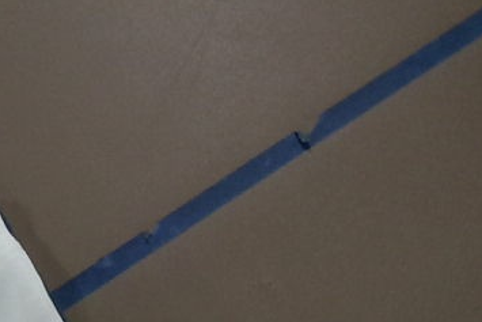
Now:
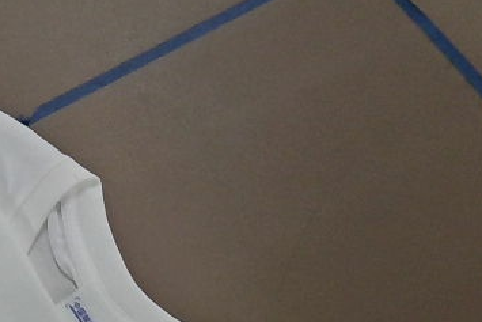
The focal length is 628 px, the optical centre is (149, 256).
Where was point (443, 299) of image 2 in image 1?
out of view
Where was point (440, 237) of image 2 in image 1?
out of view
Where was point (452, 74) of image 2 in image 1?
out of view
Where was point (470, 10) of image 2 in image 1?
out of view
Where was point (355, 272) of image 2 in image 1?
out of view
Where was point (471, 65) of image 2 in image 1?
out of view
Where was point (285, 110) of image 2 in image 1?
out of view
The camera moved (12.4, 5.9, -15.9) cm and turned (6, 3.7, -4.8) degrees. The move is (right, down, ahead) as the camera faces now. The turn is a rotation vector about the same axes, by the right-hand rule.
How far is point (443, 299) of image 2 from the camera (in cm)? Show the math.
Same point in image 1: out of view, so can't triangulate
Depth by eye ~ 35.9 cm
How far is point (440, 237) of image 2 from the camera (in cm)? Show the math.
Same point in image 1: out of view, so can't triangulate
Depth by eye ~ 37.2 cm
